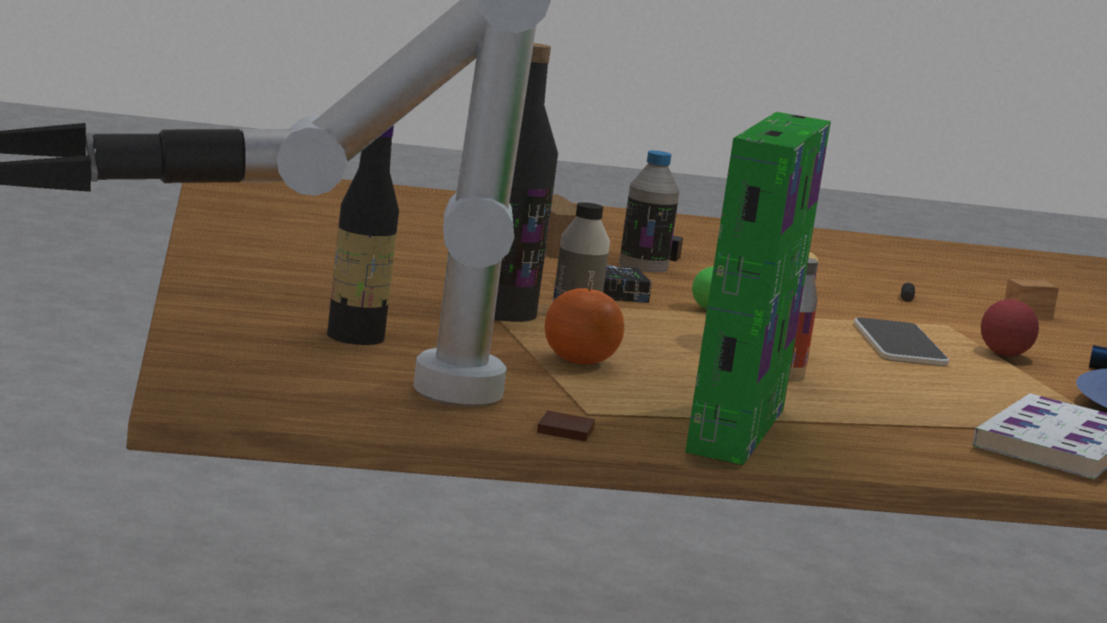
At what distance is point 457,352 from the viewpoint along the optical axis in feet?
6.542

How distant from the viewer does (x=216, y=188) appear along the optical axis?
2796 millimetres

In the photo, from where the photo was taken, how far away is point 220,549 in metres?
3.216

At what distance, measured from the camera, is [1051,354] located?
2502 millimetres

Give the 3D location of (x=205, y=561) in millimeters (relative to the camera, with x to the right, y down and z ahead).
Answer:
(-524, 376, 3165)

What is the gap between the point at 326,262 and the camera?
247.5 cm

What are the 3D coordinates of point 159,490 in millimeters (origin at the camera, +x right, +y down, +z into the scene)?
(-643, 292, 3431)

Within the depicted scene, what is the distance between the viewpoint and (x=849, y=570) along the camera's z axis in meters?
3.487

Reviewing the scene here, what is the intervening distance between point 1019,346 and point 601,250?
1.645ft

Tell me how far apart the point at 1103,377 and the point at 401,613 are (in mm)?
1161

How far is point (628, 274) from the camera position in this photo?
2.502 meters

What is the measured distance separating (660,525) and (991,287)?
945 millimetres

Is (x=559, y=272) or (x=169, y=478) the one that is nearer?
(x=559, y=272)

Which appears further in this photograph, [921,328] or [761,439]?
[921,328]

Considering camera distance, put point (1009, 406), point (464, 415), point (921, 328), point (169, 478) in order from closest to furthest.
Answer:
point (464, 415) < point (1009, 406) < point (921, 328) < point (169, 478)

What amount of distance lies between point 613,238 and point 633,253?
0.172m

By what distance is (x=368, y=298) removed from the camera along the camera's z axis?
84.31 inches
